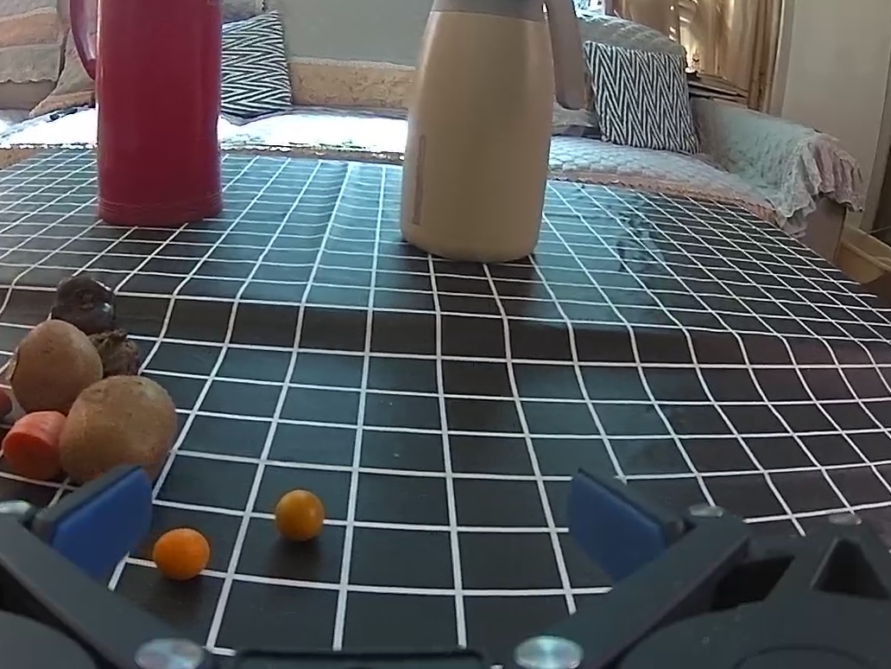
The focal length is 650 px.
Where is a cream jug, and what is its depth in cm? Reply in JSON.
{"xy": [494, 61], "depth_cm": 48.2}
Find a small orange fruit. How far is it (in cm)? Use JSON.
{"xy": [182, 553], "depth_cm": 23.7}
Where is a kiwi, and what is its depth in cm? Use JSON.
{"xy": [124, 420], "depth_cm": 27.5}
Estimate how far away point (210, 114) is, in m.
0.601
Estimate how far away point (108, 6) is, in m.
0.534
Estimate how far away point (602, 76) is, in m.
1.824
